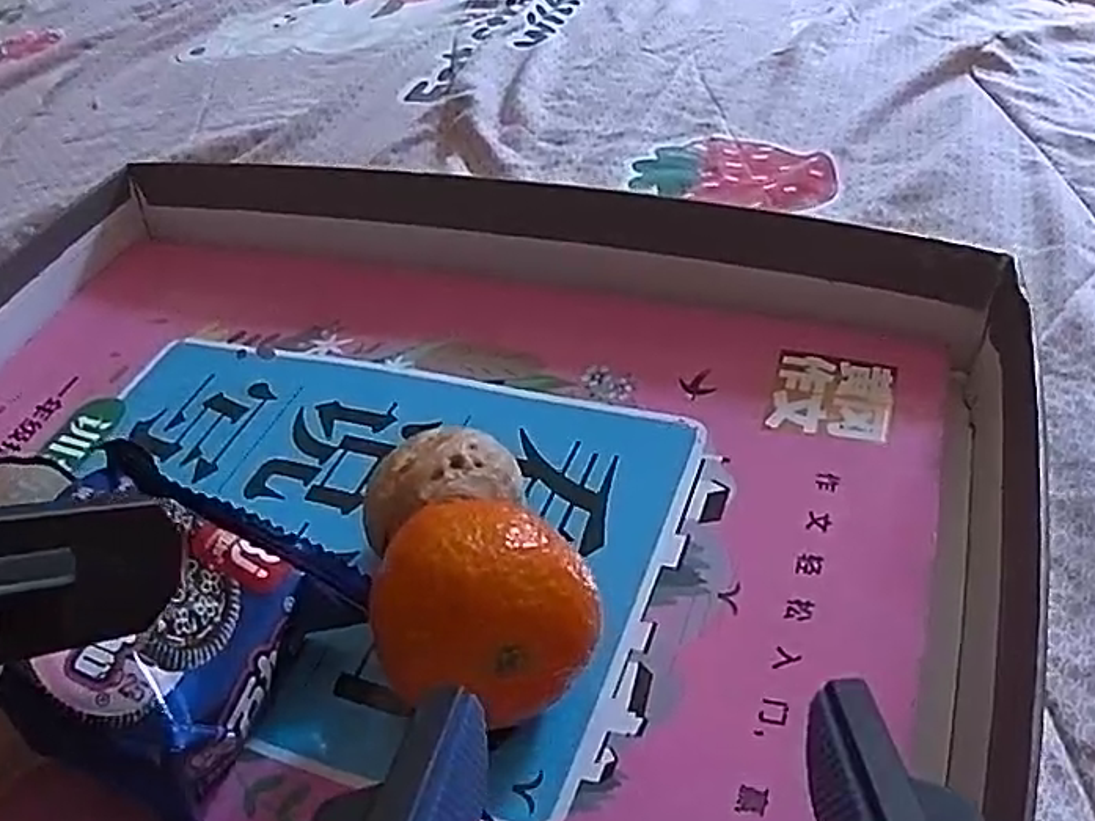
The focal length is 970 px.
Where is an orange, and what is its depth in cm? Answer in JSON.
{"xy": [484, 598], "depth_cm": 16.0}
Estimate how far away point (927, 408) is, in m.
0.238
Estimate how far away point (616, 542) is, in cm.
21.0
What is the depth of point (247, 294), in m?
0.286
